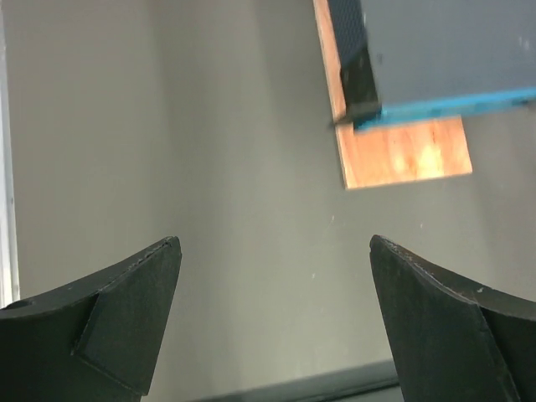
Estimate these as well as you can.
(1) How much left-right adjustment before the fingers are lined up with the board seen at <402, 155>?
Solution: right by 8.1 inches
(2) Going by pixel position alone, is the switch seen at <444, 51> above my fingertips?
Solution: yes
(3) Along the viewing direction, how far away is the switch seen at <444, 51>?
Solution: approximately 8.2 inches
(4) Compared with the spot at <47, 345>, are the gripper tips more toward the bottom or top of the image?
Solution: top
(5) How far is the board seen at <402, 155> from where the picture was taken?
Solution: approximately 20.7 inches
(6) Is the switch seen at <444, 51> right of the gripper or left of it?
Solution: right
